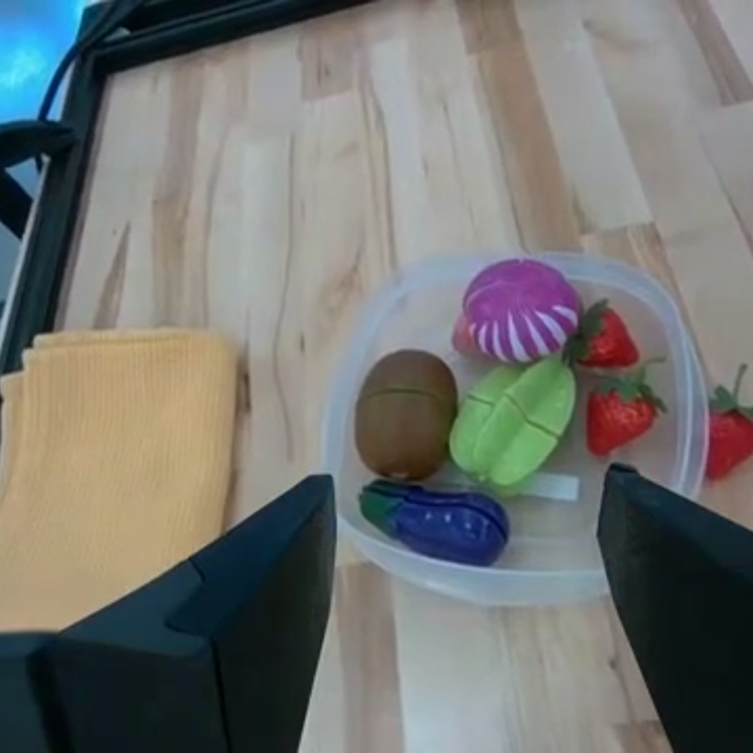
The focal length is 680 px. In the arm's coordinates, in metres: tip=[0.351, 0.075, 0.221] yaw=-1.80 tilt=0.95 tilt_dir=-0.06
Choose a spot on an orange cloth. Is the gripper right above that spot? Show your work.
Orange cloth: pixel (101, 471)
Going straight down, the gripper lands at: (545, 705)
Offset right in the image ~ -0.223 m
Offset up in the image ~ 0.118 m
Image right, in the arm's axes = (cos(yaw), sin(yaw)) = (cos(-1.80), sin(-1.80)) = (-0.227, -0.974)
Image up, in the arm's axes = (-sin(yaw), cos(yaw)) = (0.974, -0.227)
Move = offset right * image right + offset up * image up = -0.223 * (-0.227, -0.974) + 0.118 * (0.974, -0.227) = (0.166, 0.190) m
New position = tip + move = (0.351, 0.075) + (0.166, 0.190) = (0.517, 0.265) m
Distance to move = sqrt(0.166**2 + 0.190**2) = 0.252 m
Lined up (within 0.02 m)? 0.252 >= 0.02, so no
